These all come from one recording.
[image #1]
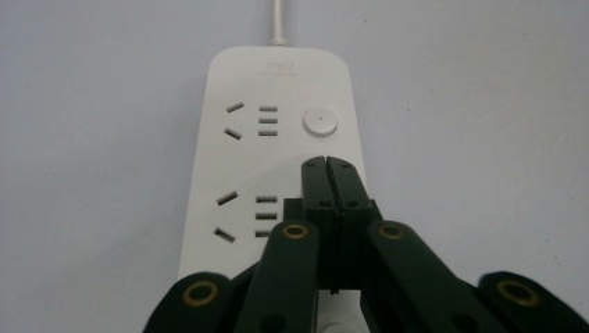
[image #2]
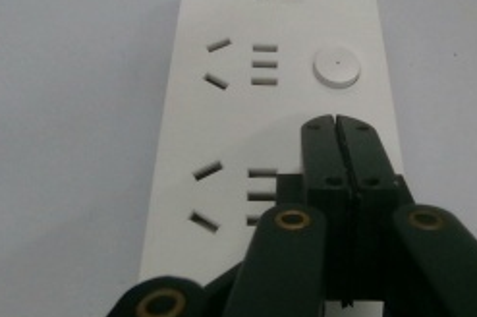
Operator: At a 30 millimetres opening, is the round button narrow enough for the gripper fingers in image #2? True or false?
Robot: true
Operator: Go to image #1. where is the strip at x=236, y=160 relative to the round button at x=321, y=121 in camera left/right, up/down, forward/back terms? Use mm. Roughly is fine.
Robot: left by 34, then down by 17, then back by 9
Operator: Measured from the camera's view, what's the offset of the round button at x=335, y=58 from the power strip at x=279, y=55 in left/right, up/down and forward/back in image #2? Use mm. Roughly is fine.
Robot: right by 17, then down by 1, then back by 1
